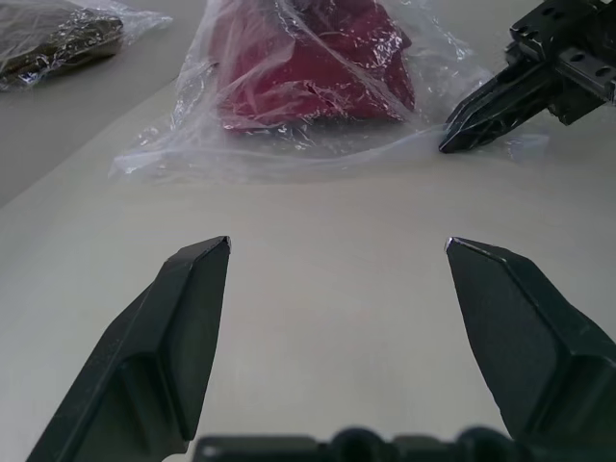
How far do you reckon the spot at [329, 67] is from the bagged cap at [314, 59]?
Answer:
approximately 13 mm
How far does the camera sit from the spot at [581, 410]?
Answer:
approximately 61 mm
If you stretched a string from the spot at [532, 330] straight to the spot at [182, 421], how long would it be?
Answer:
approximately 65 mm
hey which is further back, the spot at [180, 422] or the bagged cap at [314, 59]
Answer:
the bagged cap at [314, 59]
